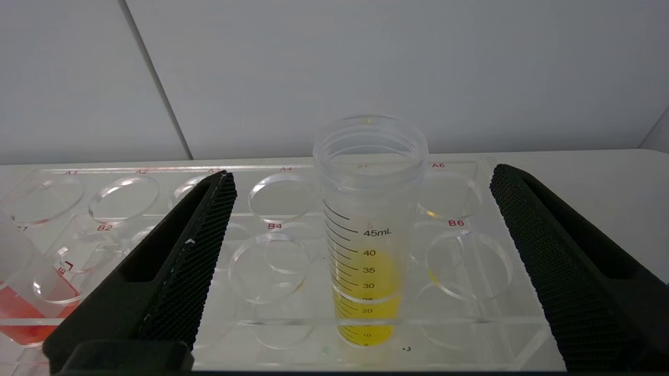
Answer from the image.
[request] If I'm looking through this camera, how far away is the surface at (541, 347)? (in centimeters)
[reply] 16.9 centimeters
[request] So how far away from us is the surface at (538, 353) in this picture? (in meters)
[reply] 0.167 meters
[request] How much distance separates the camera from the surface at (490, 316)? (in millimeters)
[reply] 179 millimeters
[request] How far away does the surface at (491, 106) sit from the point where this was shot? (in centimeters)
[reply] 26.9 centimeters
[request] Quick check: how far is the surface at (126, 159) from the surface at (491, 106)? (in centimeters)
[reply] 31.7 centimeters
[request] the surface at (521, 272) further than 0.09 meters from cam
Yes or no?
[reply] yes
